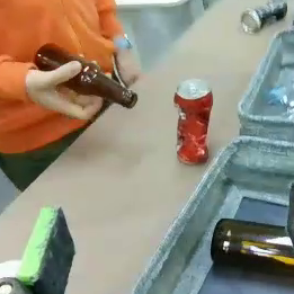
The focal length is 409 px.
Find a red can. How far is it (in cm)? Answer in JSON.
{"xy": [193, 121], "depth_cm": 58.1}
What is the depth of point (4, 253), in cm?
52.8
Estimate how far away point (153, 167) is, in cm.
63.5
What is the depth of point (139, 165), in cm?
64.5
